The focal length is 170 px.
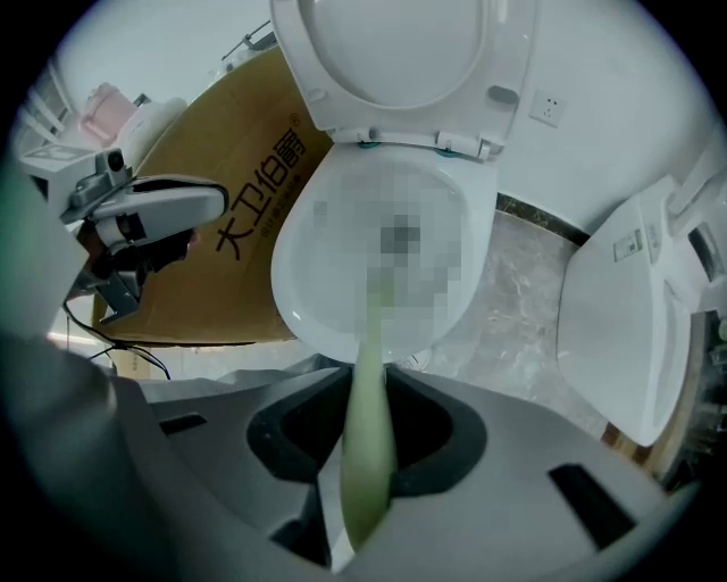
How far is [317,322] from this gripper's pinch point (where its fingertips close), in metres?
0.165

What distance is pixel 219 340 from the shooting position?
1.162ft

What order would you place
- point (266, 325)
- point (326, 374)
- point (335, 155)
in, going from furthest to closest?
point (266, 325) > point (335, 155) > point (326, 374)

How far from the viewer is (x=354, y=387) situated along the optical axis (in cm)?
10.0

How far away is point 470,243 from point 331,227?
296 mm

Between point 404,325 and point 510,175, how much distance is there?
652 millimetres

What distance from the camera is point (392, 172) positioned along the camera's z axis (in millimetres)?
331

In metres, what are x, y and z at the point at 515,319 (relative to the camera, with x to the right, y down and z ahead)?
(0.538, 0.121, 0.504)

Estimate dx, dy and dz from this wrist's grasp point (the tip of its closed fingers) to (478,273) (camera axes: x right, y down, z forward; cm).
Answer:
(15.9, -7.1, 10.2)

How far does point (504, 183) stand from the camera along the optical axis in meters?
0.466

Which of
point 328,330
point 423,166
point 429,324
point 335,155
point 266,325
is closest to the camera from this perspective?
point 429,324

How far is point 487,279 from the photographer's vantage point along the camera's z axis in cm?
56.1

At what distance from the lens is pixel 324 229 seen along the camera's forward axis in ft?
1.240

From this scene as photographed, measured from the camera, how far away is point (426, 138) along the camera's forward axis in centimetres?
24.6

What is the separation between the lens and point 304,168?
40.5 cm

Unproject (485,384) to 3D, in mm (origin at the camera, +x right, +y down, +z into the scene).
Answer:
(416, 344, 483)

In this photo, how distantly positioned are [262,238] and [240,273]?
10.4 cm

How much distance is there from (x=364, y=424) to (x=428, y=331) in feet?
0.510

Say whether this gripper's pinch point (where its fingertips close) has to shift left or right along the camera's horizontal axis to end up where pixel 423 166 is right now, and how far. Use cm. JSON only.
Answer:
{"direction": "right", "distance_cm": 11.4}

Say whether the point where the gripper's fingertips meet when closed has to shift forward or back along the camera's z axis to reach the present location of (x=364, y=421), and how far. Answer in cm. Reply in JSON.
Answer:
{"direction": "back", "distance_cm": 2.6}

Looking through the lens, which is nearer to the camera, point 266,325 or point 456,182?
point 456,182

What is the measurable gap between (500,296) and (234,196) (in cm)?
84.0

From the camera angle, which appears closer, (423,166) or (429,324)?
(429,324)

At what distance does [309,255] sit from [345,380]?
0.307 meters

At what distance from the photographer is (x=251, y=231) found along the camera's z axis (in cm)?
35.2

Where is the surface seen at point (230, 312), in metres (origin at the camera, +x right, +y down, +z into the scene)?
(-0.345, 0.064, 0.363)

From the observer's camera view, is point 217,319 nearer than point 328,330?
No
